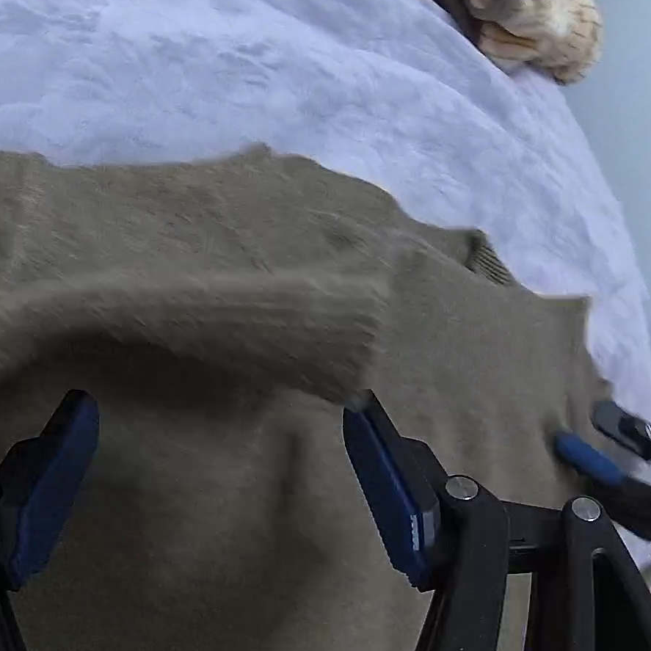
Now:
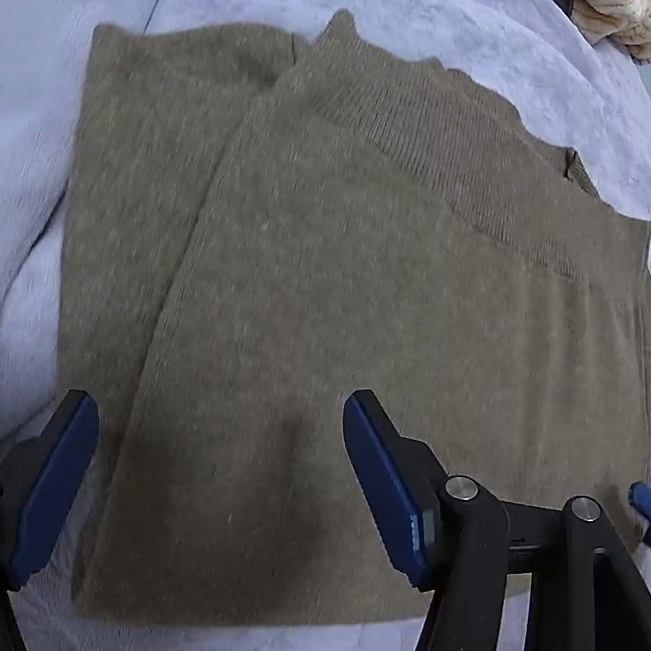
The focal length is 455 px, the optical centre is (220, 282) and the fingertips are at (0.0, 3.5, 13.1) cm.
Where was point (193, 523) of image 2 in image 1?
out of view
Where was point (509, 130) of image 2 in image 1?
[381, 230]
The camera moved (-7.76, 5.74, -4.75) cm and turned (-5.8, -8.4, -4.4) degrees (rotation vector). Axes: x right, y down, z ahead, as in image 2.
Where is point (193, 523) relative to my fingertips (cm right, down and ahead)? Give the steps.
Match in image 1: out of view, so can't triangulate
Depth by eye ~ 14.1 cm
Right of the camera ~ -0.9 cm
Down from the camera ~ 8.3 cm
Offset = (right, down, depth) - fingertips = (-0.9, 8.3, 14.1) - (0.0, 3.5, 13.1) = (-0.9, 4.8, 1.0) cm
If I closed now, would that point be between the fingertips? no
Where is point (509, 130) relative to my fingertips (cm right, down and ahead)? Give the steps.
Match in image 1: (381, 230)
Lens distortion: too large to triangulate
Depth by eye ~ 22.0 cm
Right of the camera ~ 17.3 cm
Down from the camera ~ -9.1 cm
Offset = (right, down, depth) - fingertips = (17.3, -9.1, 22.0) - (0.0, 3.5, 13.1) = (17.3, -12.6, 8.9) cm
If I closed now, would that point be between the fingertips? no
